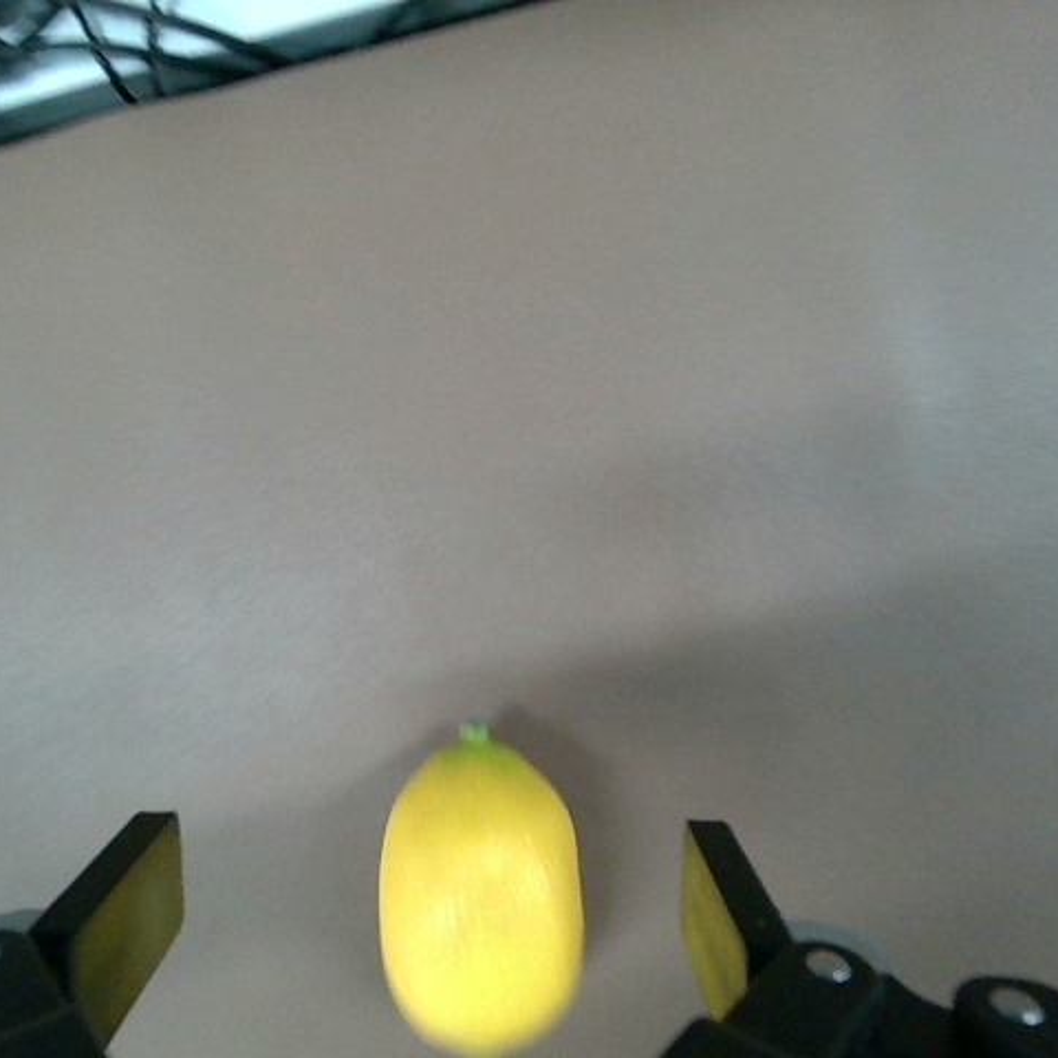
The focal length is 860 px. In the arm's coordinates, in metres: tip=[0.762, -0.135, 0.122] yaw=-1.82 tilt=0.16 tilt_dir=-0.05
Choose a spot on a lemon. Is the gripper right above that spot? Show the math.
Lemon: pixel (477, 876)
Going straight down, the gripper lands at: (463, 769)
Error right in the image ≈ 0.004 m
Error up in the image ≈ -0.026 m
Image right, in the arm's axes = (cos(yaw), sin(yaw)) = (cos(-1.82), sin(-1.82)) = (-0.247, -0.969)
Image up, in the arm's axes = (-sin(yaw), cos(yaw)) = (0.969, -0.247)
Move = error right × image right + error up × image up = 0.004 × (-0.247, -0.969) + (-0.026) × (0.969, -0.247) = (-0.026, 0.003) m
New position = tip + move = (0.762, -0.135) + (-0.026, 0.003) = (0.736, -0.132) m
Length of the move = √((-0.026)² + 0.003²) = 0.026 m
Lined up (within 0.02 m)? 0.026 ≥ 0.02, so no
